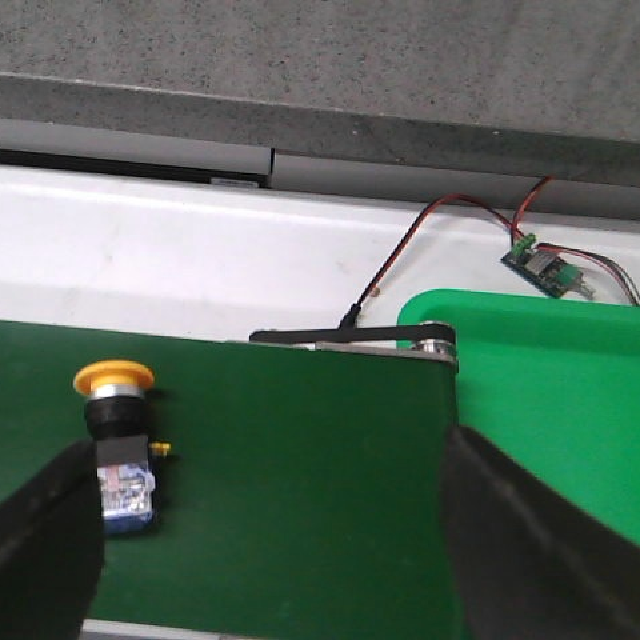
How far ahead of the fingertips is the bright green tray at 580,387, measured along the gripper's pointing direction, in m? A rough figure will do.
It's 0.27 m.

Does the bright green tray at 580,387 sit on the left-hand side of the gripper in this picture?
No.

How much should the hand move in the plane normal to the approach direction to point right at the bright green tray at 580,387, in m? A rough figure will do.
Move 0.20 m to the right and 0.12 m down.

